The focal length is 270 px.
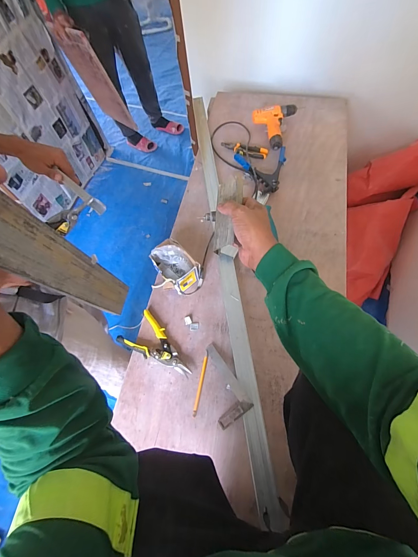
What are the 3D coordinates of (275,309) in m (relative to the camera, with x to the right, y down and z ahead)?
(0.096, 0.047, 0.388)

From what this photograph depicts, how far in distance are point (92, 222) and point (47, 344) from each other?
1831 millimetres

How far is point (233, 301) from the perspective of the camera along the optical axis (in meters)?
0.838

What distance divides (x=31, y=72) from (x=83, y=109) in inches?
15.97

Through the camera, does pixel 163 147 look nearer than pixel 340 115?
No

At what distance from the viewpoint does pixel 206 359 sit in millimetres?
775

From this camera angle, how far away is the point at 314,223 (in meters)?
0.958

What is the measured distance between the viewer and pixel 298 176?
1.071 metres

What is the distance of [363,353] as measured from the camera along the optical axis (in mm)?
299

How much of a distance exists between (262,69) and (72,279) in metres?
1.617

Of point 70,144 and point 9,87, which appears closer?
point 9,87

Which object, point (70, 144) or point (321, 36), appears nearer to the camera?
point (321, 36)

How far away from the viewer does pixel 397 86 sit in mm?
1277

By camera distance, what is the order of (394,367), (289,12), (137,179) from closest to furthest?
(394,367)
(289,12)
(137,179)

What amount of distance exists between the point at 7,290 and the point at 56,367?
0.365 m

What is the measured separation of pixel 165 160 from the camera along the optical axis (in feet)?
7.042

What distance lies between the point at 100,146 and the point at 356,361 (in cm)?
231.8

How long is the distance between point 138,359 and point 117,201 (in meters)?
1.494

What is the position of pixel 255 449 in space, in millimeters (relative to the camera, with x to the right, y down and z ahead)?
(115, 422, 655)

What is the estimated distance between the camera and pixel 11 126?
4.773 feet

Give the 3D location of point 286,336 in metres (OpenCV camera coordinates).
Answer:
(0.113, 0.086, 0.387)

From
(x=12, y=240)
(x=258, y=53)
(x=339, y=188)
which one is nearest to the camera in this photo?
(x=12, y=240)

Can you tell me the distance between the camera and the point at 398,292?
135.3 centimetres
